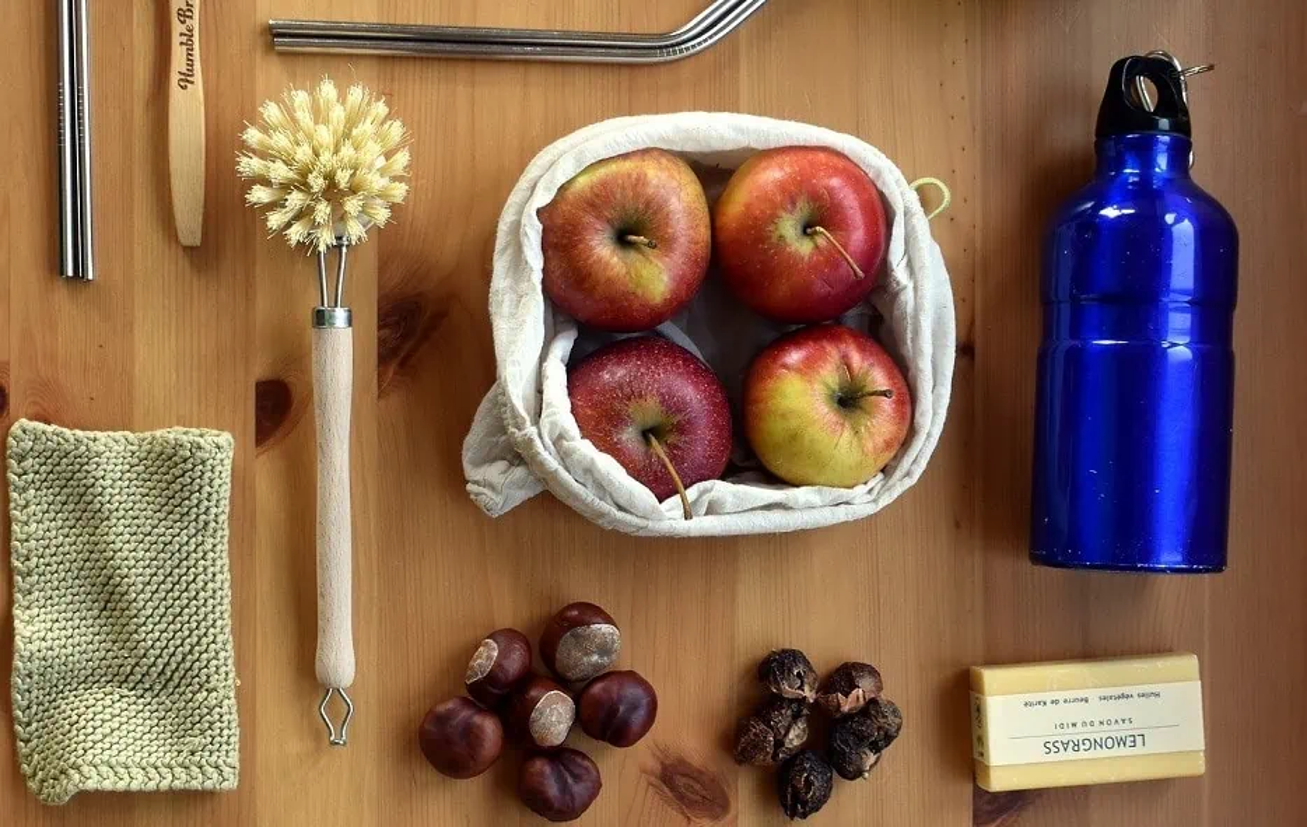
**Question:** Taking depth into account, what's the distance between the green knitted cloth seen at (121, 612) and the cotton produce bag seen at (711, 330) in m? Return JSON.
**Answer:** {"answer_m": 0.260}

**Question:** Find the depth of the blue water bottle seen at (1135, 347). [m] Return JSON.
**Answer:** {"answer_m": 0.649}

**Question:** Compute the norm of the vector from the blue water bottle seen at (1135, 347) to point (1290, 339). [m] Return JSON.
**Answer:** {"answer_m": 0.111}

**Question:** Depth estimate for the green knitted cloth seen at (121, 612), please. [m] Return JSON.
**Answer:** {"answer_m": 0.655}

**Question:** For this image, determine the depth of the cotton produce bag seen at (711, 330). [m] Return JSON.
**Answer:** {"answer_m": 0.676}

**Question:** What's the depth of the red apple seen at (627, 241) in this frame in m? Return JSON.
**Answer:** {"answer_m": 0.620}

